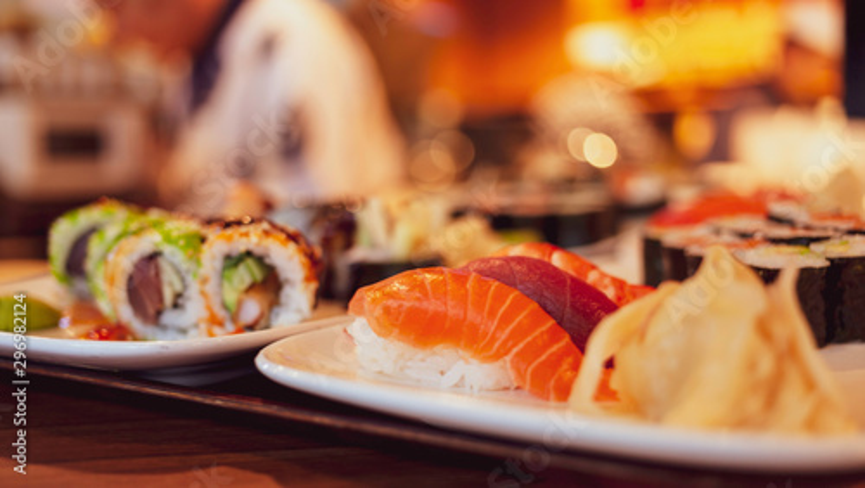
(1) I want to know how far the black sushi roll near (803,284) is from the avocado topped roll near (256,277).
A) 174 mm
B) 110 mm
Solution: A)
(2) What is the depth value of the avocado topped roll near (256,277)?
A) 389 mm
B) 746 mm
Solution: A)
(3) What's the z-distance of pixel (855,300) from the camera?
A) 590 mm
B) 370 mm
Solution: B)
(4) Let me know the depth of the black sushi roll near (803,284).
A) 1444 mm
B) 185 mm
C) 366 mm
D) 727 mm
Solution: C)
(5) What's the range from the camera to the salmon nigiri near (471,326)?
A) 330 mm
B) 533 mm
C) 205 mm
Solution: A)
(6) Is the distance from the camera to pixel (748,319) greater than the distance to pixel (132,315)?
A) Yes
B) No
Solution: B)
(7) Estimate how far from the lens pixel (249,284) is.
A) 2645 mm
B) 388 mm
C) 736 mm
D) 1395 mm
Solution: B)
